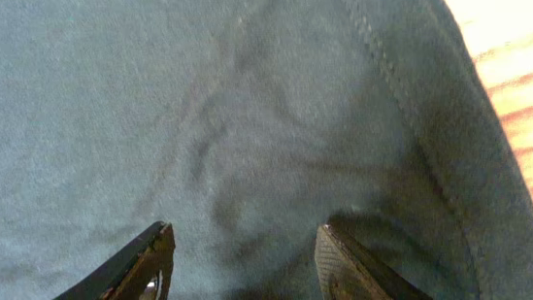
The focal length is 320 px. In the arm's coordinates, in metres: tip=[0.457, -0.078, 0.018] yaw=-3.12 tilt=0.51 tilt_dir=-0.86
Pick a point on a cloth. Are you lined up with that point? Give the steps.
Cloth: at (228, 92)
Where the gripper would land: (265, 214)
Offset right in the image ≈ -0.015 m
Offset up in the image ≈ 0.046 m
Image right, in the arm's axes = (cos(yaw), sin(yaw)) = (cos(-3.12), sin(-3.12)) = (-1.000, -0.022)
Image up, in the arm's axes = (-sin(yaw), cos(yaw)) = (0.022, -1.000)
Move = offset right × image right + offset up × image up = -0.015 × (-1.000, -0.022) + 0.046 × (0.022, -1.000) = (0.016, -0.046) m
New position = tip + move = (0.457, -0.078) + (0.016, -0.046) = (0.473, -0.124) m
Length of the move = √(0.016² + (-0.046)²) = 0.049 m
Lined up (within 0.02 m)? 0.049 ≥ 0.02, so no
